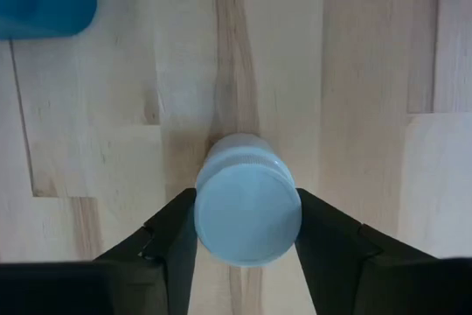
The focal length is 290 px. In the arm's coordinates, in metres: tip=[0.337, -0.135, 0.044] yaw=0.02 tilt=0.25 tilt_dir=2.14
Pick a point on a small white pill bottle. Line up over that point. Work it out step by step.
Small white pill bottle: pixel (246, 210)
Where the gripper would land: (250, 205)
Error right in the picture ≈ -0.001 m
Error up in the picture ≈ 0.004 m
Picture right, in the arm's axes = (cos(yaw), sin(yaw)) = (cos(0.02), sin(0.02)) = (1.000, 0.020)
Picture up, in the arm's axes = (-sin(yaw), cos(yaw)) = (-0.020, 1.000)
Move = error right * picture right + error up * picture up = -0.001 * (1.000, 0.020) + 0.004 * (-0.020, 1.000) = (-0.001, 0.004) m
Goal = tip + move = (0.337, -0.135) + (-0.001, 0.004) = (0.336, -0.131) m
Distance to move = sqrt((-0.001)^2 + 0.004^2) = 0.004 m
Lined up before moving (within 0.02 m)? 0.004 < 0.02, so yes
